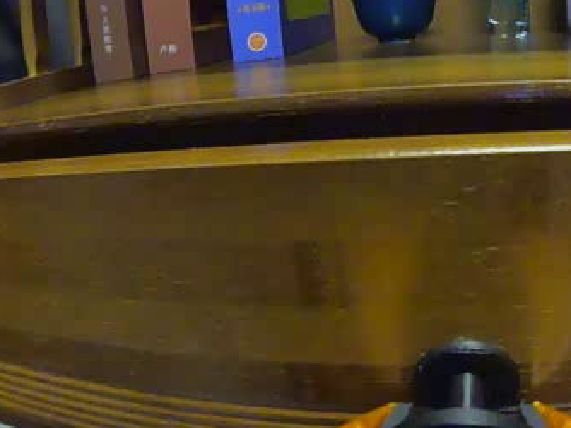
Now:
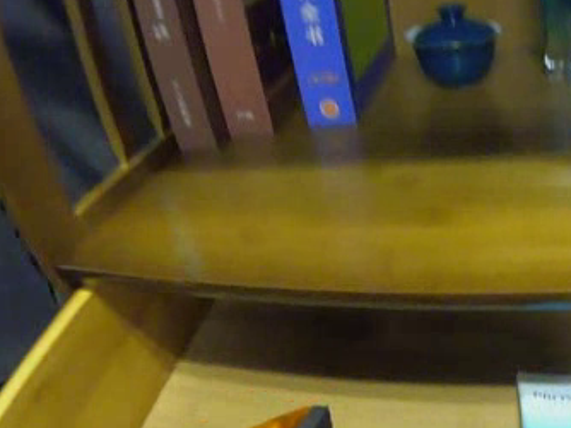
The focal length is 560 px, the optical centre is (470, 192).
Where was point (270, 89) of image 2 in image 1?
[199, 26]
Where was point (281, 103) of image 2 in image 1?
[208, 45]
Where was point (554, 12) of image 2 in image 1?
out of view
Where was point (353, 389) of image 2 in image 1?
hidden
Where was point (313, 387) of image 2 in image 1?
hidden
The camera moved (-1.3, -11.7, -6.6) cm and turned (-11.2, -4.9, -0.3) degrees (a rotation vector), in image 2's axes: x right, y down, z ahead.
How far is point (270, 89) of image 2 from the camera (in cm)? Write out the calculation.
Same point in image 1: (199, 26)
Lens distortion: too large to triangulate
Depth by eye ≈ 39.3 cm
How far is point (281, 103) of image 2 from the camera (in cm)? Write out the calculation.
Same point in image 1: (208, 45)
Lens distortion: too large to triangulate
Depth by eye ≈ 40.8 cm
